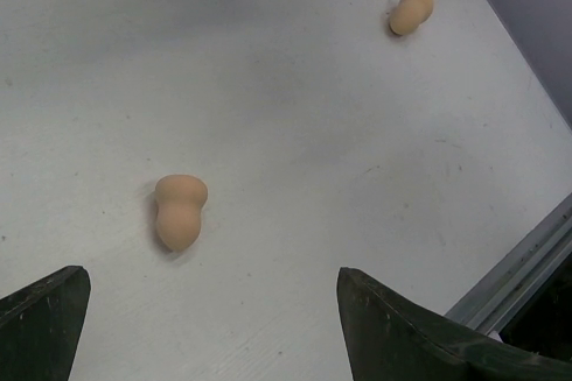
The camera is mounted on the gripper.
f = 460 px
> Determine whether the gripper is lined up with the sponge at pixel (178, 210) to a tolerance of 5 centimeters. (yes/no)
no
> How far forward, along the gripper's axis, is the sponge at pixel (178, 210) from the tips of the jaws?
around 13.3 centimeters
